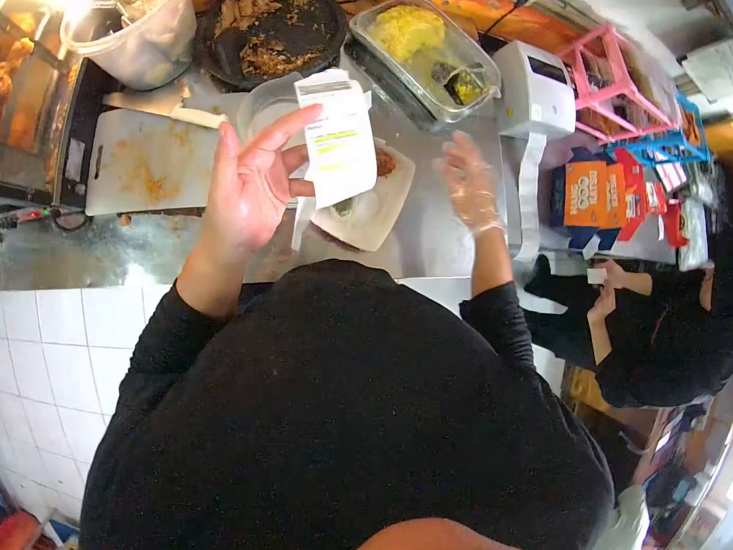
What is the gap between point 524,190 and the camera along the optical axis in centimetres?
74.7

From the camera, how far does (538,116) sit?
610 mm

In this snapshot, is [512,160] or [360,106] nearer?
[360,106]

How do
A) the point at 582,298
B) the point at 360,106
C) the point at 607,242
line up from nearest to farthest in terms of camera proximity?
the point at 360,106 → the point at 607,242 → the point at 582,298

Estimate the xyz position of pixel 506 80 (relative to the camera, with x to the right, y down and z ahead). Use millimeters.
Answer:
(346, -463, 628)

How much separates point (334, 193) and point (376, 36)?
50.0 cm

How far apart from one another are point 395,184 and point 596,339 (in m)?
0.66

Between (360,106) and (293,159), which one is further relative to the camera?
(293,159)

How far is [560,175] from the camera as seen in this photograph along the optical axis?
2.496 ft

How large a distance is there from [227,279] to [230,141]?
0.12 metres

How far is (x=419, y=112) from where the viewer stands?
62.2cm

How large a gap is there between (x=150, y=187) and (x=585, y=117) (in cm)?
115.2

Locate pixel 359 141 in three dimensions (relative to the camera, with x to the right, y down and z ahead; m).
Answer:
(-0.004, -0.113, 0.259)

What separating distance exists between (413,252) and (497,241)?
1.305 feet

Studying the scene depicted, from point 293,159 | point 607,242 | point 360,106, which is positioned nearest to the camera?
point 360,106

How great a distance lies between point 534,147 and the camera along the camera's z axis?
69.2cm

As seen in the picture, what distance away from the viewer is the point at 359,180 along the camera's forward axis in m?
0.27

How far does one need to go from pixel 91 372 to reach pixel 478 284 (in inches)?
73.27

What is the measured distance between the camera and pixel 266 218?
0.27 metres

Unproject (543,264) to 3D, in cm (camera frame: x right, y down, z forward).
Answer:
(98.3, -6.4, 161.5)

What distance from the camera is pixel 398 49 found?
526 millimetres

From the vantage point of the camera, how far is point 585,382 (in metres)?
1.47
